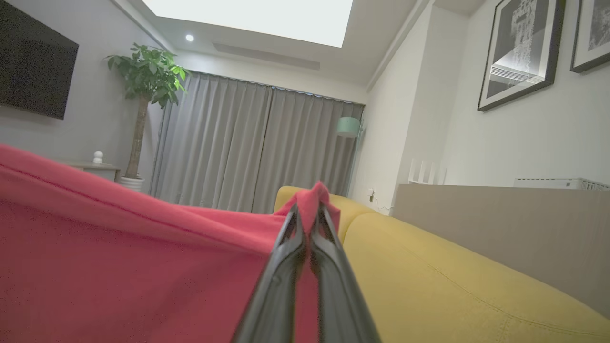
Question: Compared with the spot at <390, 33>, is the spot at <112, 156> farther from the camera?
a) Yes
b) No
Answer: a

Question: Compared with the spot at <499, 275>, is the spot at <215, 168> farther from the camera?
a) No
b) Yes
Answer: b

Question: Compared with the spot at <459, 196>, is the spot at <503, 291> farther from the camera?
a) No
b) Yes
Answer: a

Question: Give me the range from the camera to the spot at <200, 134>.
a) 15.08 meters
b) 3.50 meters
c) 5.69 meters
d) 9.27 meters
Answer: b

